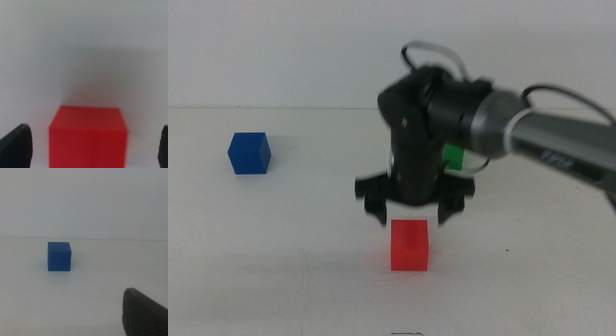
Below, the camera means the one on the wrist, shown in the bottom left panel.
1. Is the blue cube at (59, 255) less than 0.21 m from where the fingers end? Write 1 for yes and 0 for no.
0
